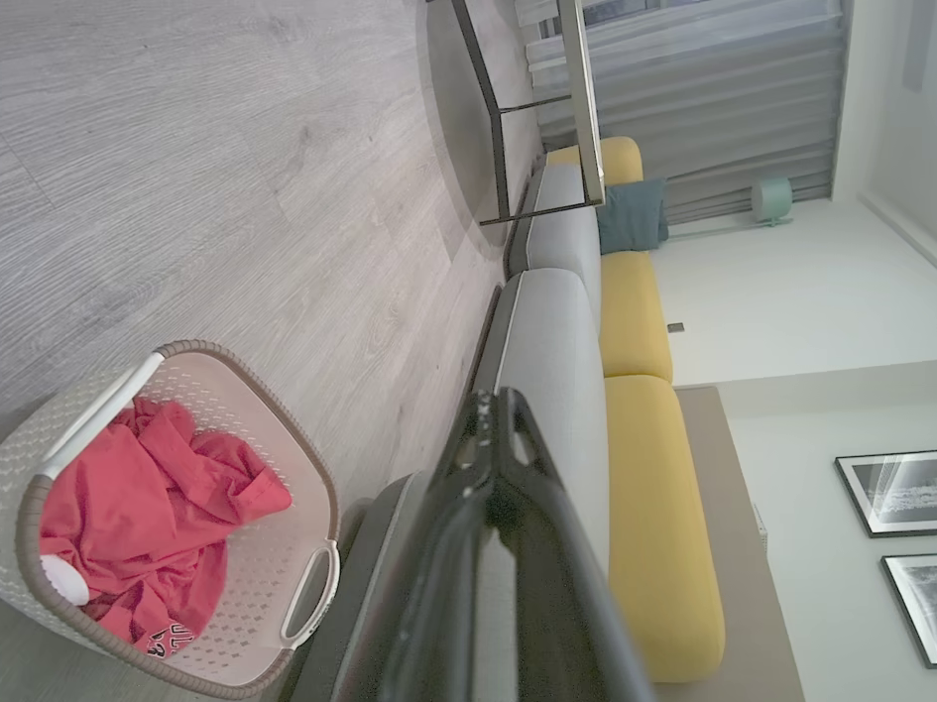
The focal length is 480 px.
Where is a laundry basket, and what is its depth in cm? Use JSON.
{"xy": [283, 548], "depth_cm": 53.2}
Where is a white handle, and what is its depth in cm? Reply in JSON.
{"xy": [292, 641], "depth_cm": 45.8}
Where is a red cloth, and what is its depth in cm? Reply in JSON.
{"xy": [164, 484], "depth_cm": 44.7}
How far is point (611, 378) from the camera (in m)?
2.279
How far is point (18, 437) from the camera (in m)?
0.353
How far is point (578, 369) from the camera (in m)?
1.434
